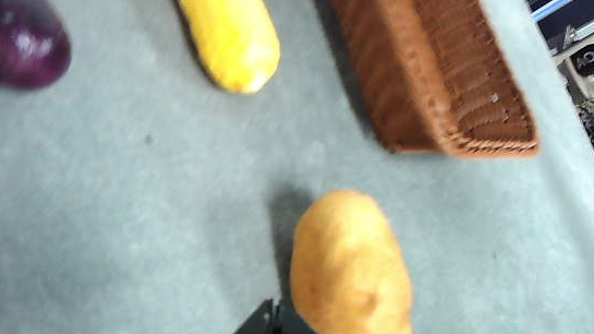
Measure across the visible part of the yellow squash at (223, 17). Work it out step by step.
True size ≈ 4.7 cm
Endpoints: (188, 31), (262, 2)
Size in pixels = sqrt((262 - 188)^2 + (31 - 2)^2) = 79 px
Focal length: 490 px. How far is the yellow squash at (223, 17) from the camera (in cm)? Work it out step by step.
Depth = focal length * true size / size in pixels = 490 * 4.7 / 79 = 29.2 cm
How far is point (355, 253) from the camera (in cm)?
23.9
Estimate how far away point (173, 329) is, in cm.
22.3
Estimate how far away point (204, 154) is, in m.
0.270
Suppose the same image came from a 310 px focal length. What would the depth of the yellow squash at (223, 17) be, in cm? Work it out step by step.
Depth = focal length * true size / size in pixels = 310 * 4.7 / 79 = 18.4 cm
